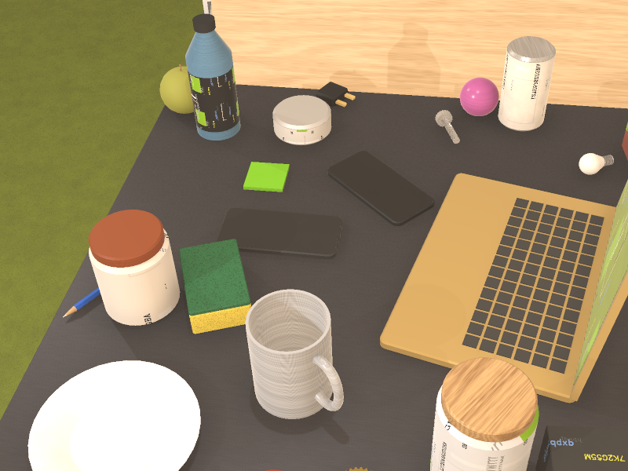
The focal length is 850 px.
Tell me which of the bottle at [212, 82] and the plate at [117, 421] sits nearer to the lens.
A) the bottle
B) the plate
B
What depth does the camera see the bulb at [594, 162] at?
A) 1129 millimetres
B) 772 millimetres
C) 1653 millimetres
A
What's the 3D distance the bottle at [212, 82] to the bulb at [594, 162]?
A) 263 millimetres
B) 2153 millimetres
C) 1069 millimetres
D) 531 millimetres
D
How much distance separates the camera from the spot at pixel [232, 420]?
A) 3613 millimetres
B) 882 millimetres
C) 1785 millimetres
B
